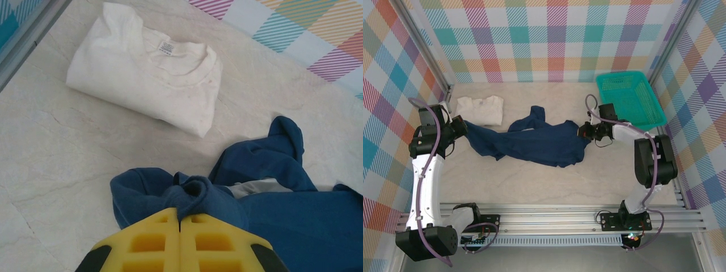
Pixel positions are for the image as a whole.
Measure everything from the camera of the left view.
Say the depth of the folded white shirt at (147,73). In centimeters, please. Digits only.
36.3
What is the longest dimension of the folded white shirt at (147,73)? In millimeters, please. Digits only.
242
